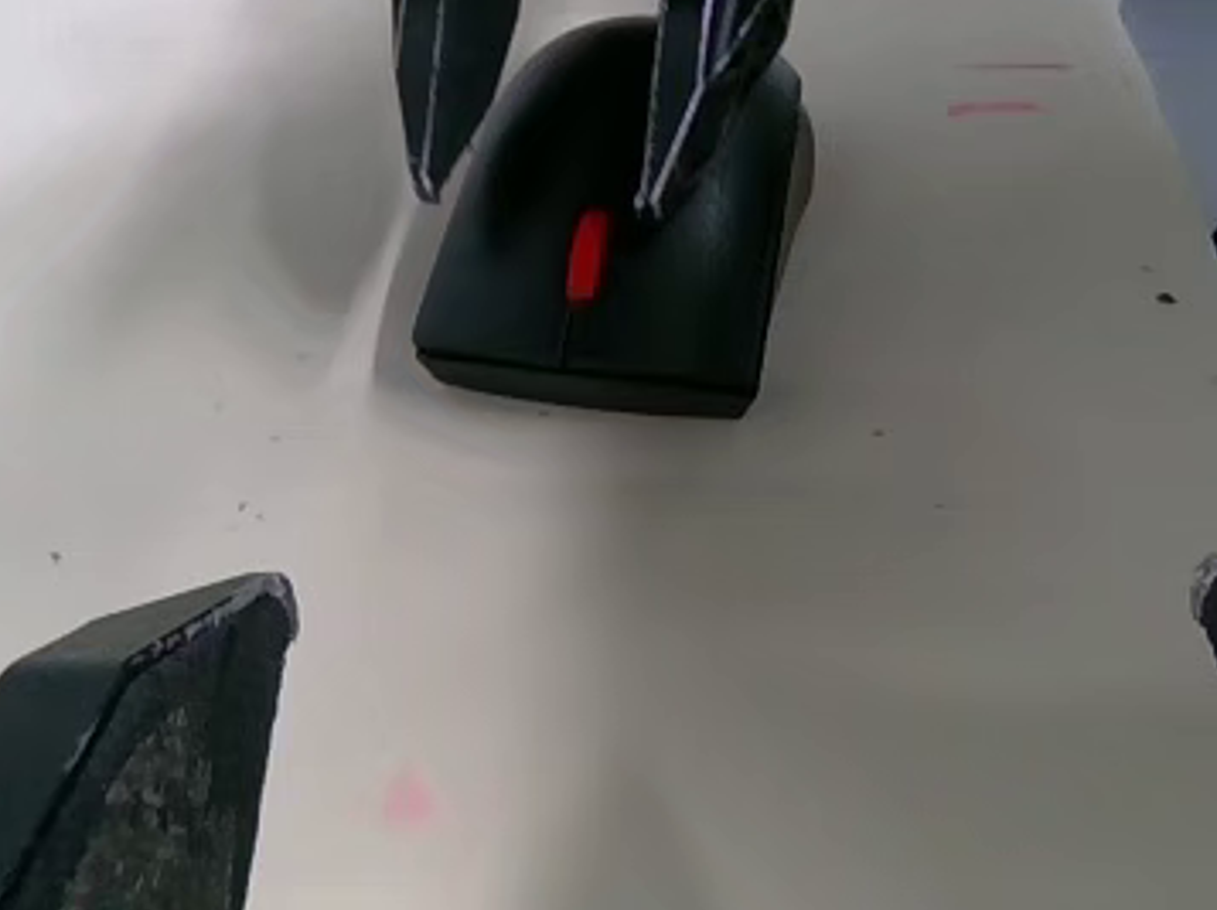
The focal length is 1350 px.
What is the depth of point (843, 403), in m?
0.227
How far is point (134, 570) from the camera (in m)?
0.204
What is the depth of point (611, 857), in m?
0.167
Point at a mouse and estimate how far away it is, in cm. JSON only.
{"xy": [564, 298], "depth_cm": 22.0}
